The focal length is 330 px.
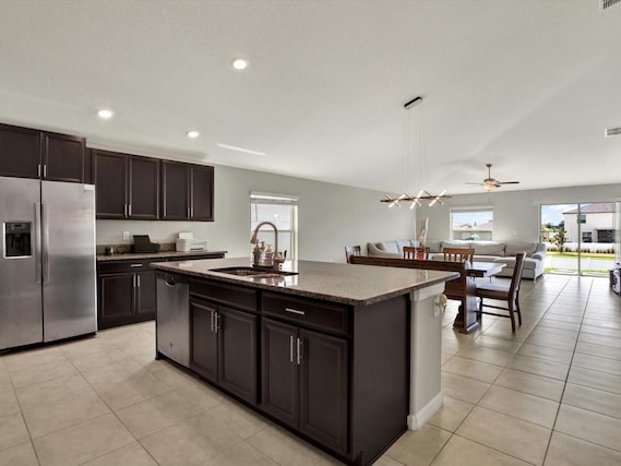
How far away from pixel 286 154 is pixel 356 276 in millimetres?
3472

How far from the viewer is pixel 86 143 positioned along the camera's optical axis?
4.02m

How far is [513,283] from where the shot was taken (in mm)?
4035

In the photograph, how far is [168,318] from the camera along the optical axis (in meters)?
2.94

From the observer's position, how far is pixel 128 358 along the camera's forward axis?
310 centimetres

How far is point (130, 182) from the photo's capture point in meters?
4.23

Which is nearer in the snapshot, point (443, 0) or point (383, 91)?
point (443, 0)

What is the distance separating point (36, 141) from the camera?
3.43m

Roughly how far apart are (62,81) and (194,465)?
3204 millimetres

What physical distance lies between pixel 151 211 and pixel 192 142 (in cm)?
109

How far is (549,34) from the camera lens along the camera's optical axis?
10.9ft

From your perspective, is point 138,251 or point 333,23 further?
point 138,251

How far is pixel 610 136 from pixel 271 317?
6828 mm

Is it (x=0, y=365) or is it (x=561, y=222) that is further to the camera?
(x=561, y=222)

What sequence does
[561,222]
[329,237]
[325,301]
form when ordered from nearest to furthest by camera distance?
[325,301]
[329,237]
[561,222]

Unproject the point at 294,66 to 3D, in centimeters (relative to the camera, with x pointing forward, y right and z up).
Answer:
(320, -16, 161)

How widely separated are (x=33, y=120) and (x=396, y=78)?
3887 millimetres

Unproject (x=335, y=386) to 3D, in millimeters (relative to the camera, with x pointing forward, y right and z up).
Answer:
(1675, 123, -773)

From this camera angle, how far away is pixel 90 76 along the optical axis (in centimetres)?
285

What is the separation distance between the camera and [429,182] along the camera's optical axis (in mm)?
8512

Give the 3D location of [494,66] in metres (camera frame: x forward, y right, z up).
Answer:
(3.84, 2.08, 1.89)

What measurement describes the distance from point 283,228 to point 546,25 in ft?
16.0

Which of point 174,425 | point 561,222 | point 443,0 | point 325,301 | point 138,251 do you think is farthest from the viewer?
point 561,222
